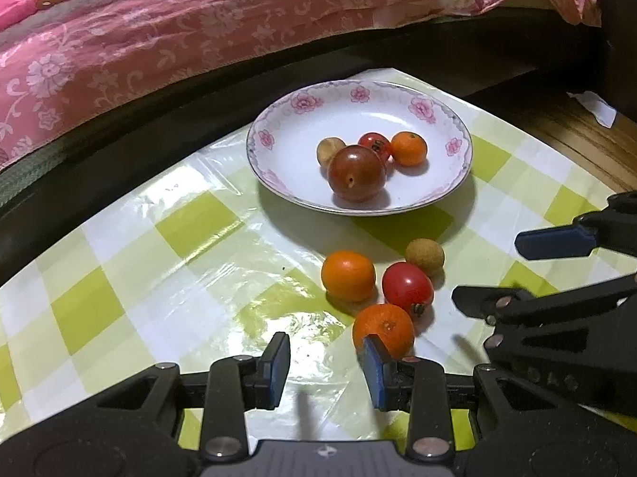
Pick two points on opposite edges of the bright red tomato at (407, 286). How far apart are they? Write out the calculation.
Physical size ≈ 3.3 cm
Endpoints: (384, 273), (432, 301)
Apparent size = √((432 - 384)² + (301 - 273)²) = 56 px
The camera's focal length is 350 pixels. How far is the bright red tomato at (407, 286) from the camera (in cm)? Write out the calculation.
Depth = focal length × physical size / apparent size = 350 × 3.3 / 56 = 20.6 cm
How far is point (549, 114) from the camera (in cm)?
85.8
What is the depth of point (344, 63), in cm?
36.3
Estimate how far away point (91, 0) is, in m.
0.198
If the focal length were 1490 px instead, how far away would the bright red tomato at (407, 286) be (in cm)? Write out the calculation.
Depth = focal length × physical size / apparent size = 1490 × 3.3 / 56 = 87.8 cm
